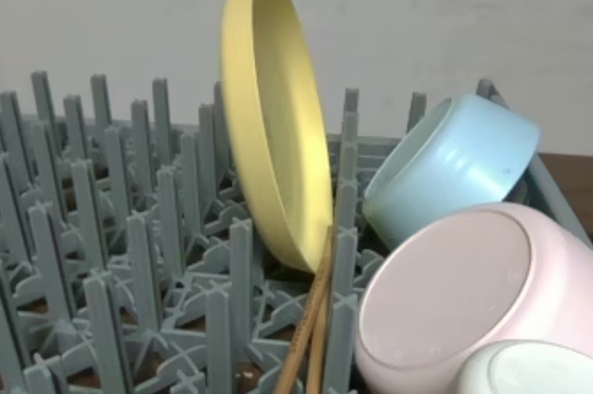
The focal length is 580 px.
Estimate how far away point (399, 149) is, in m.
0.378
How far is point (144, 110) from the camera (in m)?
0.469
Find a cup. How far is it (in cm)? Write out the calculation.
Location: (455, 166)
Edges: (382, 240), (511, 111)
Size in the image = √((511 − 382)² + (240 − 111)²) = 182 px
Physical size ≈ 10.3 cm
Depth = focal length × physical size / size in the image = 580 × 10.3 / 182 = 32.8 cm
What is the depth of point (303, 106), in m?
0.410
